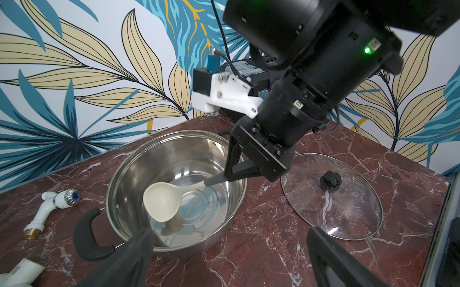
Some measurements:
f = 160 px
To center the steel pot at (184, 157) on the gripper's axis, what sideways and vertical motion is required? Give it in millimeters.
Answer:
121mm to the left, 139mm down
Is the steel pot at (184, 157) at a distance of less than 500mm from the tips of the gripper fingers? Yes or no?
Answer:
Yes
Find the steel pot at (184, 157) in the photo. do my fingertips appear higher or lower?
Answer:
Lower
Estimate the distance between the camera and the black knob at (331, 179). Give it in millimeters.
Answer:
~403mm
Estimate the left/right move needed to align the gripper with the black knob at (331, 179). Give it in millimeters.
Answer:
255mm to the right
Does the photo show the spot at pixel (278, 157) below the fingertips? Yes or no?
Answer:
No
